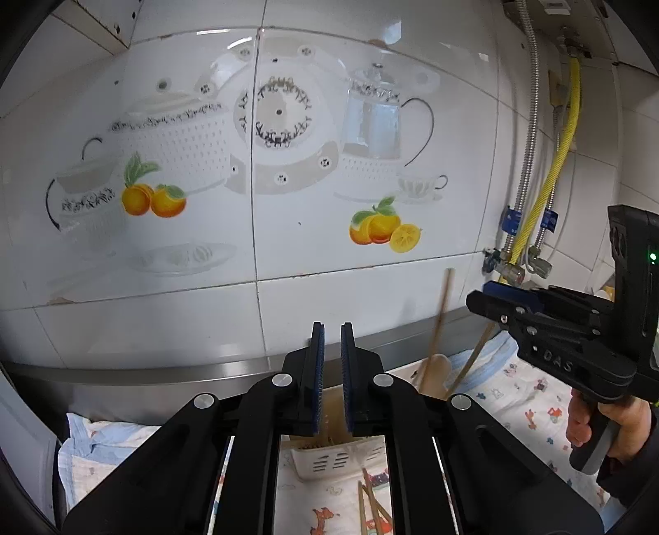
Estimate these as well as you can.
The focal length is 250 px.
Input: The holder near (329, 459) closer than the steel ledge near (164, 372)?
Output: Yep.
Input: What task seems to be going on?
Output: Handling wooden utensils and a slotted container.
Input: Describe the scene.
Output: Black gripper jaws reach towards a light-coloured slotted container and wooden utensils on a printed cloth. Behind them is a white tiled wall decorated with pictures of kitchenware and fruit, with hoses and a yellow pipe at the right. A hand on the right holds another black gripper device.
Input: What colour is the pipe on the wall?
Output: The pipe is yellow.
